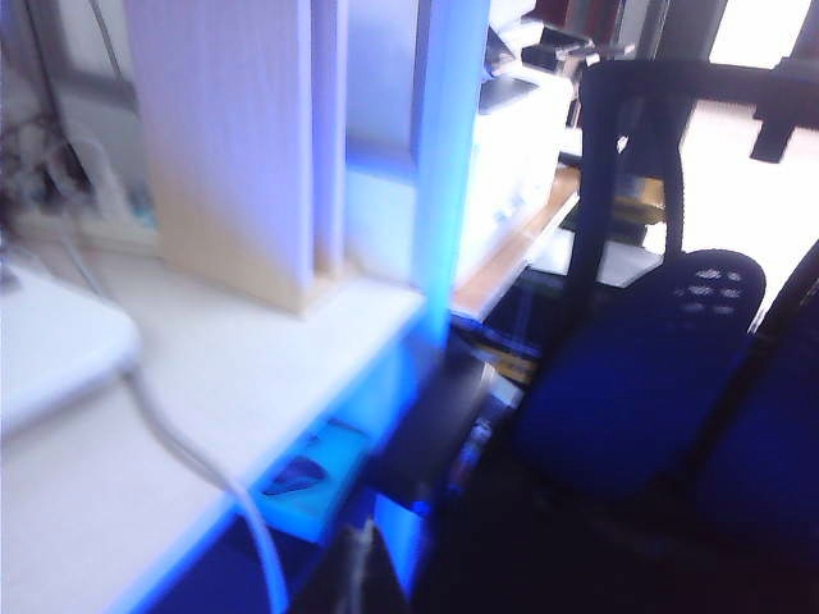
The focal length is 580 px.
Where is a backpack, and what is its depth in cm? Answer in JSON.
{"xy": [640, 370], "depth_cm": 72.1}
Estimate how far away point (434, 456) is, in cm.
59.7
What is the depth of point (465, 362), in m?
0.737
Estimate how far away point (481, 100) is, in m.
0.770
